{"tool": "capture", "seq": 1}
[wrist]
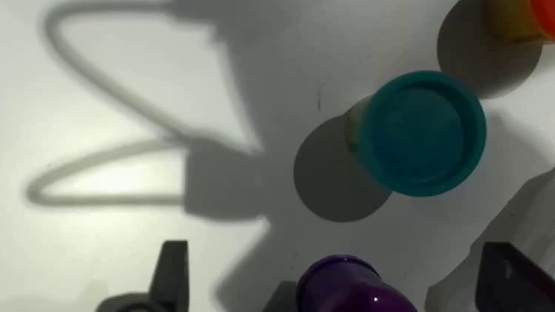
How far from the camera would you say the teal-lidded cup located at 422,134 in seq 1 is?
approximately 0.221 m

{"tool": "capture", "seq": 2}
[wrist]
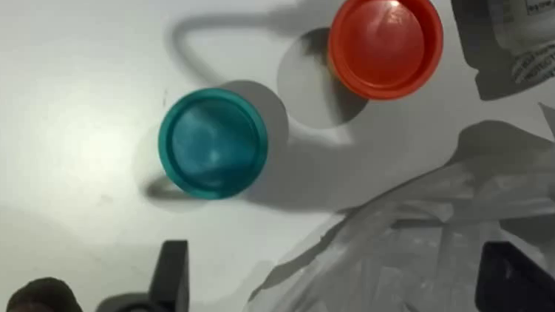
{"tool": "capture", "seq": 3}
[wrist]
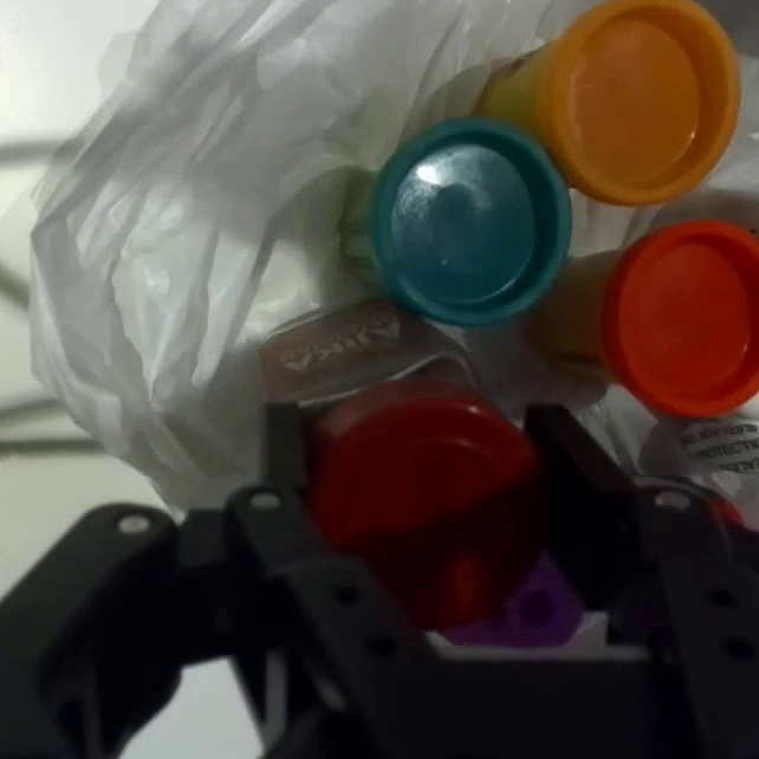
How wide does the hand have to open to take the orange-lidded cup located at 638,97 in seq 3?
approximately 0.052 m

